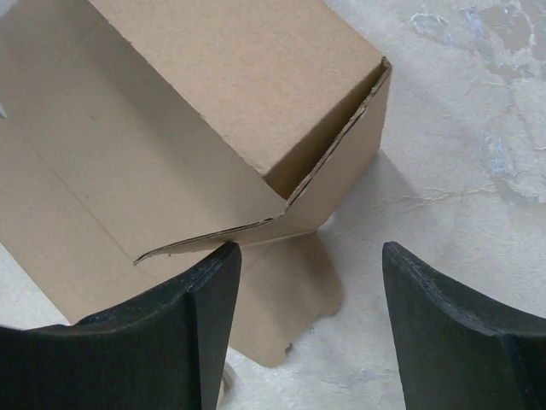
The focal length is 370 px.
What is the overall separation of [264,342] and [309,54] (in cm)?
14.9

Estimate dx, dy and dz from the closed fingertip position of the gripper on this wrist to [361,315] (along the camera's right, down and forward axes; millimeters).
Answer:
(31, 40, 39)

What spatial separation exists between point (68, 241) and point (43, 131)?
0.068 m

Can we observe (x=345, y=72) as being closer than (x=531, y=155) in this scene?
Yes

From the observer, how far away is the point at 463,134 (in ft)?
0.603

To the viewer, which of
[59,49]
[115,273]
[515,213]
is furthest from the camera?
[59,49]

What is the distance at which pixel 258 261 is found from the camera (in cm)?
20.2

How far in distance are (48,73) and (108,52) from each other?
0.133 feet

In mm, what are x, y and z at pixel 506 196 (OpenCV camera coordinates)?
(119, -5, 176)

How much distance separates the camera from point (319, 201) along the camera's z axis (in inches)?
5.67

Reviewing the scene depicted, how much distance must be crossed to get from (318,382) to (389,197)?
0.103 metres

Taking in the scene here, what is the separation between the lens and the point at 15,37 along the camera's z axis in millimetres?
248

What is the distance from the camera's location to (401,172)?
18.9 cm

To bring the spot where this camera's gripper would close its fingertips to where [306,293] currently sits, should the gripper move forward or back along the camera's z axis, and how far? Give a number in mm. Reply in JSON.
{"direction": "forward", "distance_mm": 46}

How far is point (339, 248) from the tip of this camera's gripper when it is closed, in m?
0.049

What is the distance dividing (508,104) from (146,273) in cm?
21.5

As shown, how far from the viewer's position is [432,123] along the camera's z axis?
0.616 ft

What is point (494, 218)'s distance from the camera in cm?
17.7

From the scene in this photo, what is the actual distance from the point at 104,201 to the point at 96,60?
8.5 centimetres

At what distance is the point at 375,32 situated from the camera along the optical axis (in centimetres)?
19.9

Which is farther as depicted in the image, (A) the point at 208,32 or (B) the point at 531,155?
(B) the point at 531,155

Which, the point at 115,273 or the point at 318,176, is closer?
the point at 318,176

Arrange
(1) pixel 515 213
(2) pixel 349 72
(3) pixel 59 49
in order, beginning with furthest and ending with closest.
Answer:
(3) pixel 59 49
(1) pixel 515 213
(2) pixel 349 72

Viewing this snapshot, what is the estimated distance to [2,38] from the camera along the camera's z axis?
250 millimetres

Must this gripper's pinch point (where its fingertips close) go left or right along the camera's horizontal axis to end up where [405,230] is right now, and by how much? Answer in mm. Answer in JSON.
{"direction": "right", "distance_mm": 54}

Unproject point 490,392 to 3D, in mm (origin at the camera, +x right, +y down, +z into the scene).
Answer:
(36, 31, 57)

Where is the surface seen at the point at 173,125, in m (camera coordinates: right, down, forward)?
(-0.056, -0.045, 0.220)
